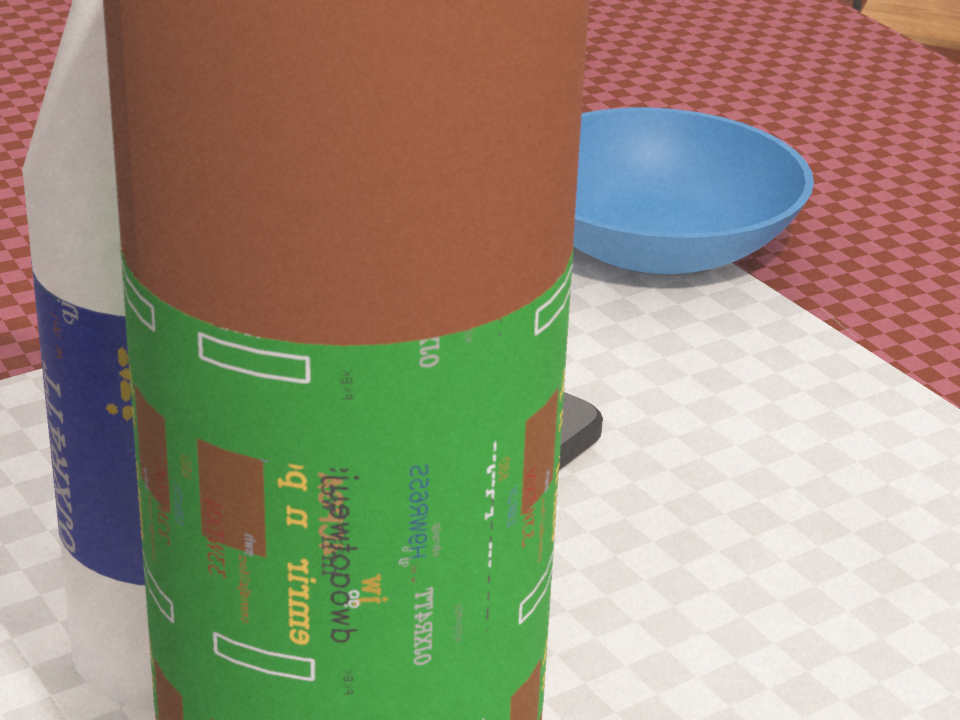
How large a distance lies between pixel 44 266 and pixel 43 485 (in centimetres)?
15.1

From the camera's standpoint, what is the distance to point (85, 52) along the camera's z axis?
1.329 ft

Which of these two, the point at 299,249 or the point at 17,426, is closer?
the point at 299,249

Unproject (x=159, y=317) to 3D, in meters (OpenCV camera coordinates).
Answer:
(-0.059, -0.008, 0.349)

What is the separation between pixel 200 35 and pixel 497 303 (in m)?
0.072

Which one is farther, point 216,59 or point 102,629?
point 102,629

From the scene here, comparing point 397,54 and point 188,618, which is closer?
point 397,54

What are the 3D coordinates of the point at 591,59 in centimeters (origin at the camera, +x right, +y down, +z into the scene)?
(5.0, -13.6, 86.0)

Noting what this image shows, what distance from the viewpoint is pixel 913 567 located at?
1.779 feet

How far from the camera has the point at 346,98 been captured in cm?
31.1

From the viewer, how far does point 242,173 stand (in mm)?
321

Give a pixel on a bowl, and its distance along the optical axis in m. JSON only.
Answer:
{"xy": [681, 189], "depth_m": 0.733}

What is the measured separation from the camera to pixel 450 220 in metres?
0.328

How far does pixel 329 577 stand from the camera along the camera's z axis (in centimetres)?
36.1

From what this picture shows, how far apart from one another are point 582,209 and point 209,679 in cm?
36.6

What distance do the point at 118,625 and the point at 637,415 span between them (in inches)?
7.92

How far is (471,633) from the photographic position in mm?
380

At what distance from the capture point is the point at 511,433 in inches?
14.24
